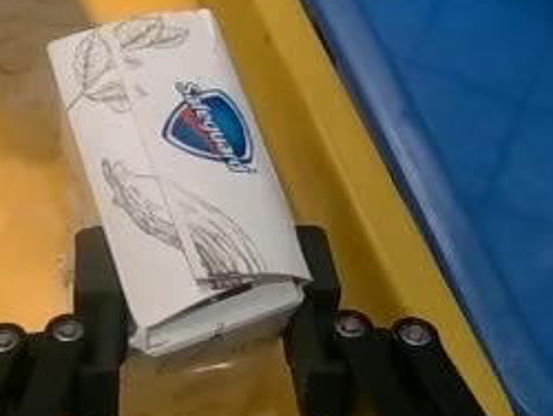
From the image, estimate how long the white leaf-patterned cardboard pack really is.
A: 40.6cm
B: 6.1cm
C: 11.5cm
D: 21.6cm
B
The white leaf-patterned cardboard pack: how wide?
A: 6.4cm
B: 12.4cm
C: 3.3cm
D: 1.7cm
C
